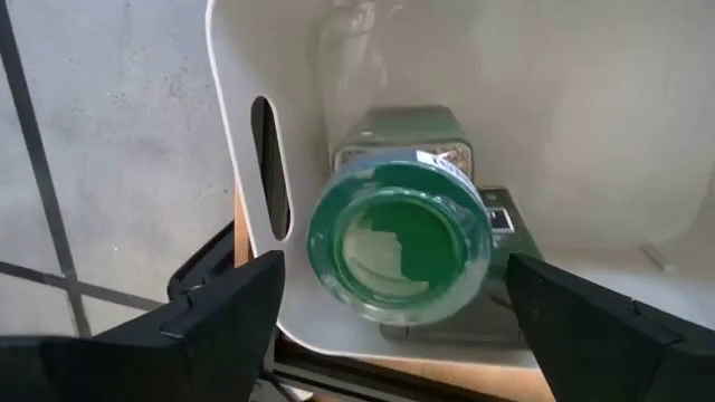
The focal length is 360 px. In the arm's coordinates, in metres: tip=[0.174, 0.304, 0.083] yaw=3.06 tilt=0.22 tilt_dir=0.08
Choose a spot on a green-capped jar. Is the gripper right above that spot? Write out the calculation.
Green-capped jar: pixel (399, 246)
Going straight down, the gripper lands at: (394, 267)
Offset right in the picture ≈ 0.004 m
Offset up in the picture ≈ 0.017 m
Picture right, in the arm's axes = (cos(yaw), sin(yaw)) = (cos(3.06), sin(3.06)) = (-0.997, 0.082)
Picture up, in the arm's axes = (-sin(yaw), cos(yaw)) = (-0.082, -0.997)
Move = offset right × picture right + offset up × picture up = 0.004 × (-0.997, 0.082) + 0.017 × (-0.082, -0.997) = (-0.005, -0.017) m
New position = tip + move = (0.174, 0.304) + (-0.005, -0.017) = (0.169, 0.287) m
Length of the move = √((-0.005)² + (-0.017)²) = 0.018 m
Lined up (within 0.02 m)? 0.018 < 0.02, so yes
